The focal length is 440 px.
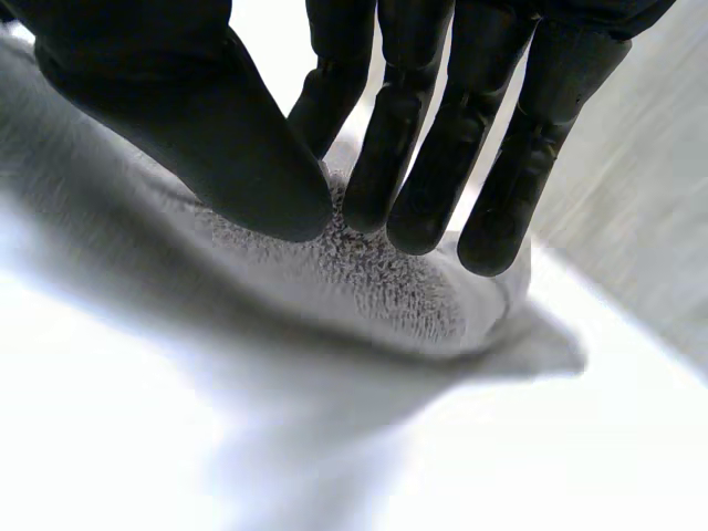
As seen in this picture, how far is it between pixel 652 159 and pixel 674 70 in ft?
0.363

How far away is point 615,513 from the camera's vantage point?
286 millimetres

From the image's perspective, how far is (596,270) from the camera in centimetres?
62.6

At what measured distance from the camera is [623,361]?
1.589ft

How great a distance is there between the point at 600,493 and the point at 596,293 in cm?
39.5

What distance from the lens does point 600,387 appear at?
412 mm

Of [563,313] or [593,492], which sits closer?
[593,492]

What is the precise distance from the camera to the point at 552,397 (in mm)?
364

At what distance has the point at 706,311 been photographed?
1.770 ft

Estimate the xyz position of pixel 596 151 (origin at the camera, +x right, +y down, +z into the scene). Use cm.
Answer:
(35.0, -15.8, 61.4)

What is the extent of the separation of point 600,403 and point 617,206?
328mm

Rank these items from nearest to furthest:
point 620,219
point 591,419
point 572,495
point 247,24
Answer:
point 572,495
point 591,419
point 620,219
point 247,24

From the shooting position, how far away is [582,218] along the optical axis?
63.4 cm

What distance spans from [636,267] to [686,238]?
66 millimetres

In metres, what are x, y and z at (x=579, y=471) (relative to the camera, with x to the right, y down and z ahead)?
(0.162, 0.149, 0.306)

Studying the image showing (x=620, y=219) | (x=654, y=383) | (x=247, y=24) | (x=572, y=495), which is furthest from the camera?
(x=247, y=24)

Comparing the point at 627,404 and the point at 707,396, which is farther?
the point at 707,396

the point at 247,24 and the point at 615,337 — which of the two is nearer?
the point at 615,337

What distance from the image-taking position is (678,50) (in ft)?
1.768

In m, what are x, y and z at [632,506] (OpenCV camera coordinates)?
(0.195, 0.169, 0.298)

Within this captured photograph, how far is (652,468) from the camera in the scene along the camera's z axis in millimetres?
343

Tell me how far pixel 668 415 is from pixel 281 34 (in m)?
0.813

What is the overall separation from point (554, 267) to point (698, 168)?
209 millimetres
